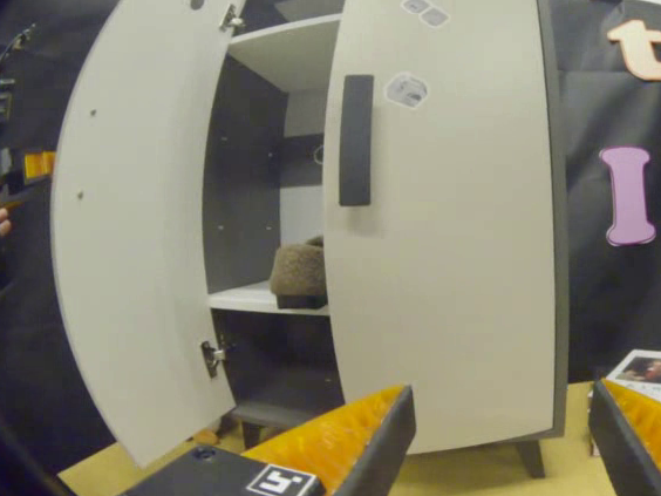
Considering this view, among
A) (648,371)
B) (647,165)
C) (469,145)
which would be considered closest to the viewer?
(469,145)

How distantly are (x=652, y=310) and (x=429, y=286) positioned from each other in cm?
82.4

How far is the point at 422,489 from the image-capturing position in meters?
0.42

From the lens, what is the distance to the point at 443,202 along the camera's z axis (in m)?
0.39

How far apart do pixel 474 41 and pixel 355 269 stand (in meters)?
0.34

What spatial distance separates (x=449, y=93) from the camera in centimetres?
38.2

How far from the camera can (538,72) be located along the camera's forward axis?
0.36 m

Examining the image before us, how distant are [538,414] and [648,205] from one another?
0.76m

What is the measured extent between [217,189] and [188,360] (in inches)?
11.55

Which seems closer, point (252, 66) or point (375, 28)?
point (375, 28)

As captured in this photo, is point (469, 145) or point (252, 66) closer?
point (469, 145)

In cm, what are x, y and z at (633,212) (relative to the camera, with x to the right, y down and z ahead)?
(76.2, -10.5, 72.6)

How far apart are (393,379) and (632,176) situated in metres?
0.86

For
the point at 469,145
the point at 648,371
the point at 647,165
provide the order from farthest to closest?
the point at 647,165 > the point at 648,371 > the point at 469,145

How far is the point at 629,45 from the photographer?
700mm

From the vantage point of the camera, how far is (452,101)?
38.2 cm

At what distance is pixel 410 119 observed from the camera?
39.1 centimetres

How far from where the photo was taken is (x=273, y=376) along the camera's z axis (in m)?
0.65

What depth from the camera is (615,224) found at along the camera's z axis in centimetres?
74.7

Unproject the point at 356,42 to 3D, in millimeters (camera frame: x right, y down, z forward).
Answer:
(6, -279, 401)

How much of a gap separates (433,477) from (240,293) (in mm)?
420

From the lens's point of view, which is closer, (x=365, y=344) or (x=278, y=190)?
(x=365, y=344)

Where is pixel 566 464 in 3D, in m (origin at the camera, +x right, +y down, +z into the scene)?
(0.300, 0.379, 0.388)
